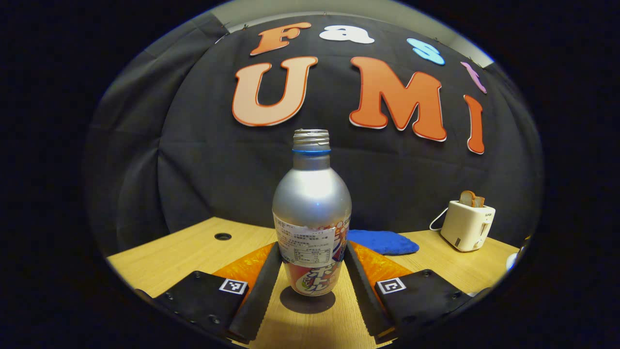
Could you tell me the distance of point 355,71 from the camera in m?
0.358

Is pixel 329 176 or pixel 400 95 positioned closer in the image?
pixel 329 176

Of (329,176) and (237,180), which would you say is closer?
(329,176)

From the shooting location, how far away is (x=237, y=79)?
1.351 ft

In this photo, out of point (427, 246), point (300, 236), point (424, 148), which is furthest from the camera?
point (424, 148)

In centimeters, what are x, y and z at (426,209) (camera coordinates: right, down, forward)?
(40.6, 12.5, 42.0)

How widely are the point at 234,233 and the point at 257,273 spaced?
0.364 meters

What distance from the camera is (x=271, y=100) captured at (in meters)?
0.404

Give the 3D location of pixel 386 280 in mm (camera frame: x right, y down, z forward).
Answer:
(45, 69, 63)

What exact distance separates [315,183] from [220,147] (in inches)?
18.39

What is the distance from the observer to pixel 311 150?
9.4 centimetres

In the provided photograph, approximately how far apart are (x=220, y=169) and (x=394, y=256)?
579 mm

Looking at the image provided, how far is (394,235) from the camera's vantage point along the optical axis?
360mm

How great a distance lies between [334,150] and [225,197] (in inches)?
15.28

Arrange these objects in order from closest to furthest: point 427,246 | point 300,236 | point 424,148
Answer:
point 300,236
point 427,246
point 424,148

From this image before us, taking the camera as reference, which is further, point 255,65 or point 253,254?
point 255,65

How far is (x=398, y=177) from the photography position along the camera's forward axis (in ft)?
1.328

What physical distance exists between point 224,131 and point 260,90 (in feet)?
0.621

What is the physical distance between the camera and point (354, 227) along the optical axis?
446 mm

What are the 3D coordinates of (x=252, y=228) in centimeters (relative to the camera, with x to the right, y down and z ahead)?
(-17.8, 18.0, 43.6)

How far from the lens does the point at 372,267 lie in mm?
85

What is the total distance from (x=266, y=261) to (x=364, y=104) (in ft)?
1.471

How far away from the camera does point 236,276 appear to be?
0.243ft
